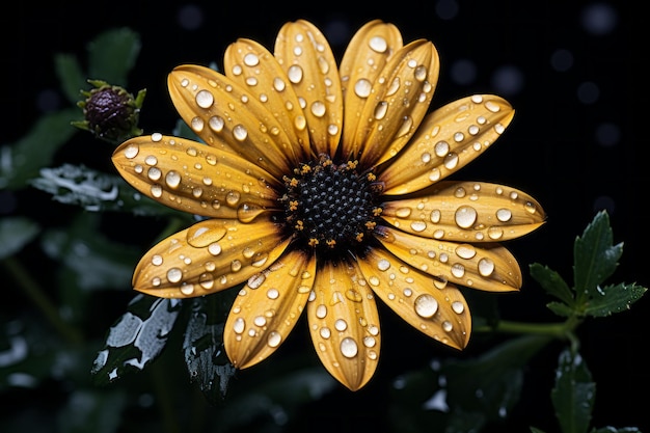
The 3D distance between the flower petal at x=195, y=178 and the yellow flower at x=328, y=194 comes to 28mm.
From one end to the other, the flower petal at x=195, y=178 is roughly 25mm.
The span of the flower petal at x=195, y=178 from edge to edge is 10mm.
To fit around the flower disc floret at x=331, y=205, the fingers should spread 15mm.
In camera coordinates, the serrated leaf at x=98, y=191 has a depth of 214mm.
